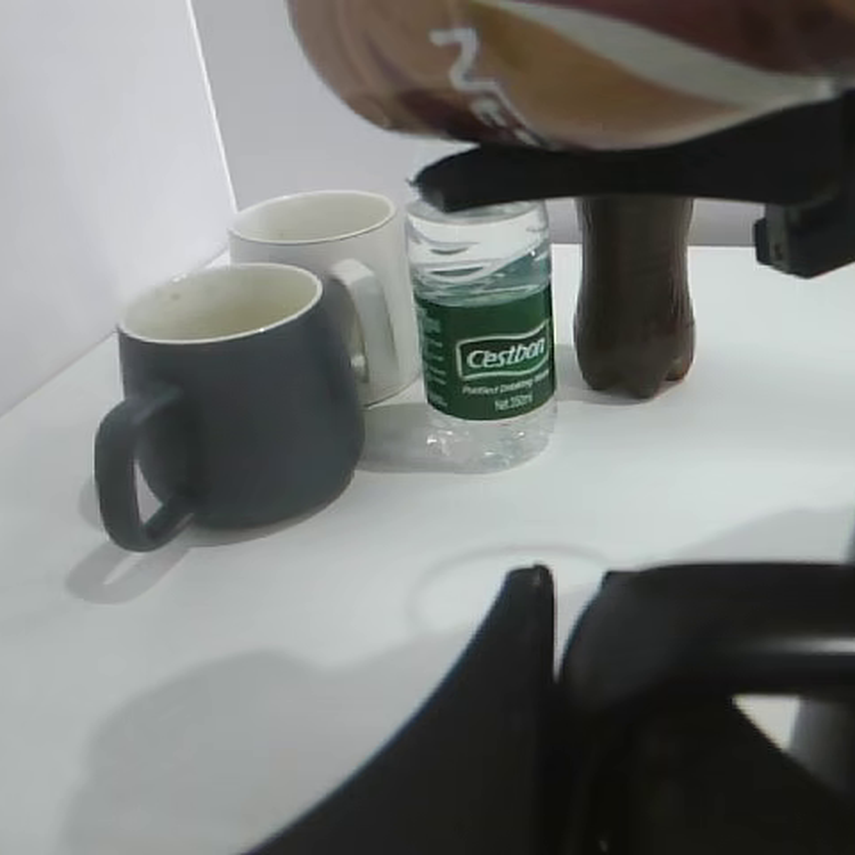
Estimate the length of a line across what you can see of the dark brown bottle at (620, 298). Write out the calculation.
True size: about 5.4 cm
Edge pixels: (578, 298), (690, 298)
Apparent size = 690 - 578 = 112 px
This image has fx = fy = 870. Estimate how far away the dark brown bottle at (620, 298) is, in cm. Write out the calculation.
Depth = focal length * true size / apparent size = 870 * 5.4 / 112 = 41.9 cm
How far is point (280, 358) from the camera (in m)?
0.321
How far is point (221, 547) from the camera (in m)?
0.340
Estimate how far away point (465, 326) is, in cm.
34.4
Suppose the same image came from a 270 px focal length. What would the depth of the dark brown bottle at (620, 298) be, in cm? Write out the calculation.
Depth = focal length * true size / apparent size = 270 * 5.4 / 112 = 13.0 cm
